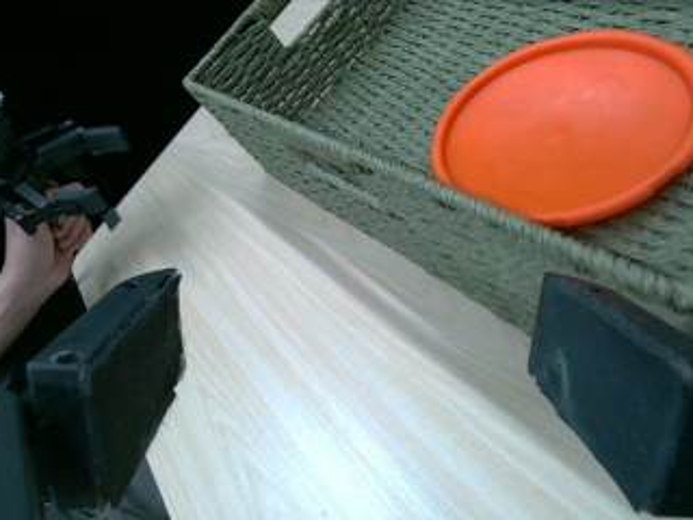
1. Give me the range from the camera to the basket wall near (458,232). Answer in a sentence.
Looking through the camera, the basket wall near (458,232) is about 20.7 cm away.
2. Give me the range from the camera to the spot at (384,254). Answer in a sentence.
Looking through the camera, the spot at (384,254) is about 34.1 cm away.
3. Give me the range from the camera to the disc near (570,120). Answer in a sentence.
Looking through the camera, the disc near (570,120) is about 29.6 cm away.
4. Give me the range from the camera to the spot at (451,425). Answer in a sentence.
Looking through the camera, the spot at (451,425) is about 25.9 cm away.
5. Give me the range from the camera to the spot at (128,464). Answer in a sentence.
Looking through the camera, the spot at (128,464) is about 7.2 cm away.
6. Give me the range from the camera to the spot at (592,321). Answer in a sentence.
Looking through the camera, the spot at (592,321) is about 8.3 cm away.
